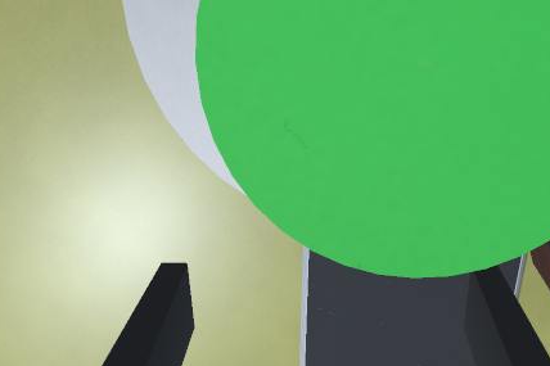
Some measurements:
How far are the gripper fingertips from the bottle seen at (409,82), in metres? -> I estimate 0.131 m.
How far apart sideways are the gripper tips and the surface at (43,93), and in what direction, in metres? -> 0.086 m to the left, more or less.
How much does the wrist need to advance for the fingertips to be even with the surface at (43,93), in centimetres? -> 4.9 cm forward.
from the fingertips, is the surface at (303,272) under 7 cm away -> yes
